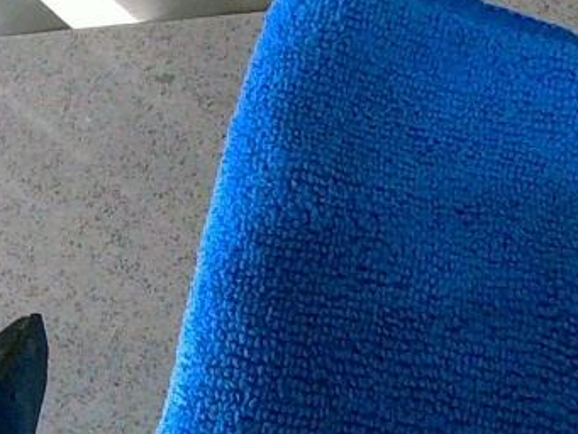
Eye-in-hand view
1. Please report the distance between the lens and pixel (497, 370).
approximately 12.8 cm
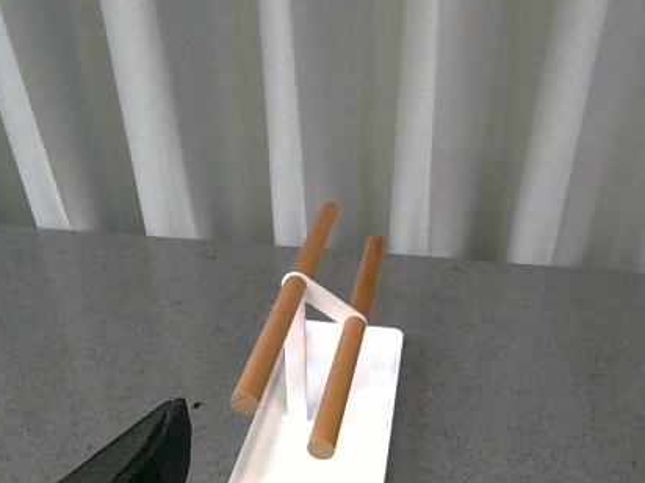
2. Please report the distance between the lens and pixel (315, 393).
approximately 50.5 cm
